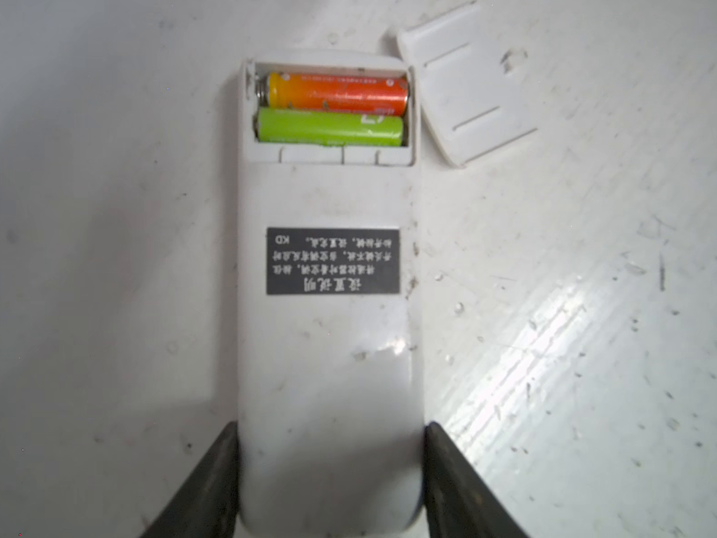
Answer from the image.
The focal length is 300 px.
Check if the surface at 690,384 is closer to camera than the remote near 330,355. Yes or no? No.
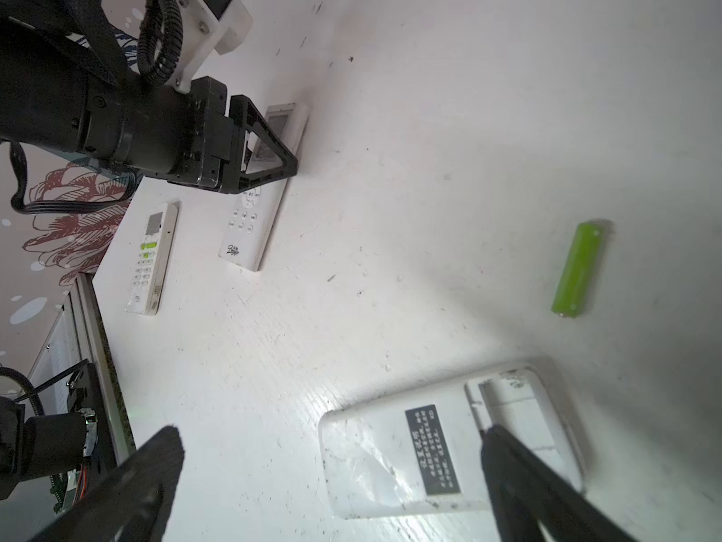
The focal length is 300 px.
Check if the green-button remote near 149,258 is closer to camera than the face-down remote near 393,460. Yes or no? No.
